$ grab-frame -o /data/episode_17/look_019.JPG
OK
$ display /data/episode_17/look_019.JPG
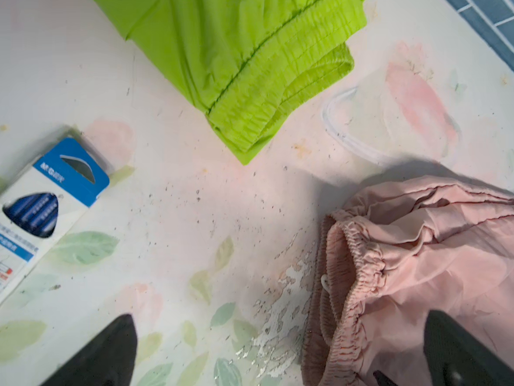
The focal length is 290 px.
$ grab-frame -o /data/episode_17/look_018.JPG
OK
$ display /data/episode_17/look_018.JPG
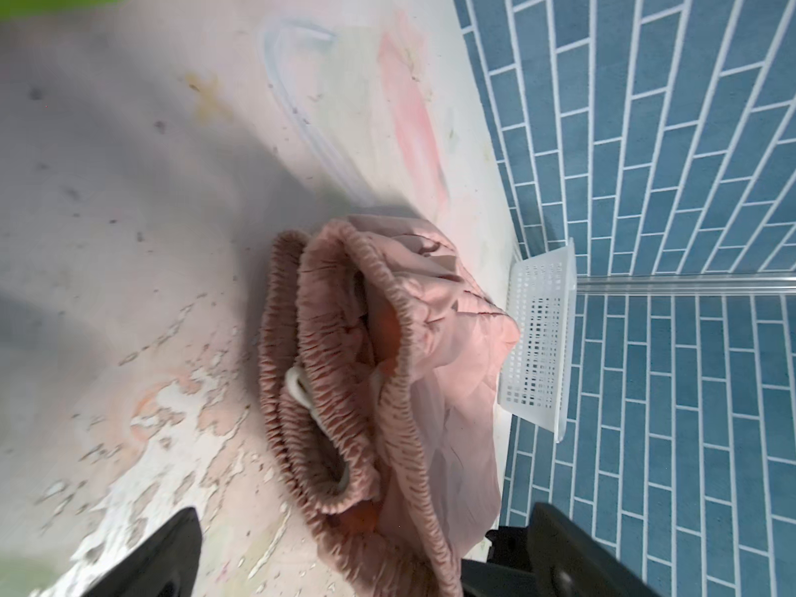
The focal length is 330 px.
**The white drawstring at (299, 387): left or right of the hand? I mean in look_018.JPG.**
left

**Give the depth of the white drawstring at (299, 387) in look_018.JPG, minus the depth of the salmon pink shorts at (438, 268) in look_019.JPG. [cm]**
-17.3cm

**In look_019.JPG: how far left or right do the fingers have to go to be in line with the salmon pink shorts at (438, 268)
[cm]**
right 18.0cm

